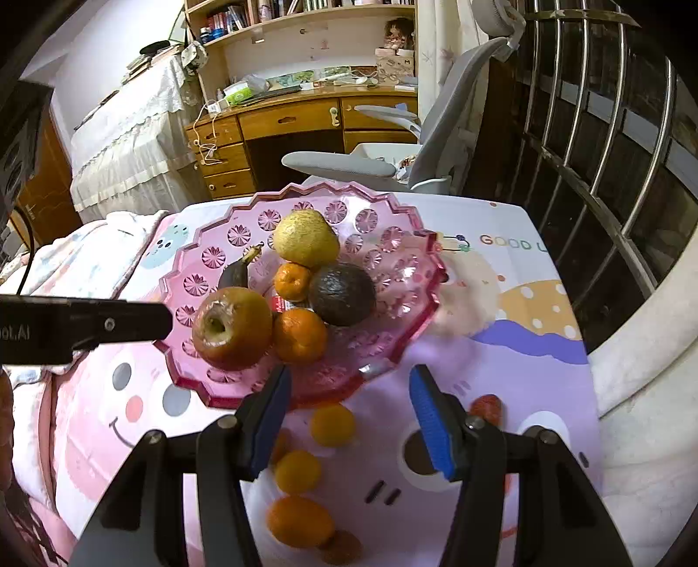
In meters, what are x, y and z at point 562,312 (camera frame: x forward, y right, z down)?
(0.241, 0.250, 0.014)

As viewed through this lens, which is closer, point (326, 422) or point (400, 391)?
point (326, 422)

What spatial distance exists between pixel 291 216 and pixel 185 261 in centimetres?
13.3

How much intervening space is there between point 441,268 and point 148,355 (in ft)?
1.103

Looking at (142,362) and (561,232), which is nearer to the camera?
(142,362)

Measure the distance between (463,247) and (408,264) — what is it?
0.126 meters

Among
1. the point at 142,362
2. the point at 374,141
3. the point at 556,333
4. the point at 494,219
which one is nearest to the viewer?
the point at 556,333

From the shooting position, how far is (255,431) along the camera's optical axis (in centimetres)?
7.5

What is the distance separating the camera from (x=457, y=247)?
1.042ft

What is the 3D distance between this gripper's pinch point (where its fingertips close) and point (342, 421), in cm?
7.2

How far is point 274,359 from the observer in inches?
8.58

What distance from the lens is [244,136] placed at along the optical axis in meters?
1.034

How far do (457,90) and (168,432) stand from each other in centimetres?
62.5

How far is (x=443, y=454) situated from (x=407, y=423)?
14.0cm

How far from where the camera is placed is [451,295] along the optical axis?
0.894ft

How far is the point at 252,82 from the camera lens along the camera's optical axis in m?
1.077

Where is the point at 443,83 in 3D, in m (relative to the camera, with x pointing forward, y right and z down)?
(0.614, 0.303, -0.704)

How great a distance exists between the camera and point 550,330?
0.757 feet

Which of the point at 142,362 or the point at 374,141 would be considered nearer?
the point at 142,362

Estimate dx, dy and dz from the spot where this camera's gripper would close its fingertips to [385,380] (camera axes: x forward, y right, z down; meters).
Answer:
(0.094, 0.029, 0.033)

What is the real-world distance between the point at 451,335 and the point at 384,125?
1037 mm

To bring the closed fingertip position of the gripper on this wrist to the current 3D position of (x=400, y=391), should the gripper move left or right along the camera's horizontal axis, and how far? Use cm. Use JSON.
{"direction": "right", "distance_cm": 4.2}

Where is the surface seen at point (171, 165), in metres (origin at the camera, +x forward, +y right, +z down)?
(1.081, -0.980, -0.735)

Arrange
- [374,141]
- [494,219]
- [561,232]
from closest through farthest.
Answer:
[494,219]
[561,232]
[374,141]

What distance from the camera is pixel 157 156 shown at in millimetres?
1007

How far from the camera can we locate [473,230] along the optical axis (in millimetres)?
338

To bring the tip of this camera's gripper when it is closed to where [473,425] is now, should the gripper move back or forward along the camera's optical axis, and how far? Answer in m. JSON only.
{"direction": "back", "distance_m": 0.057}
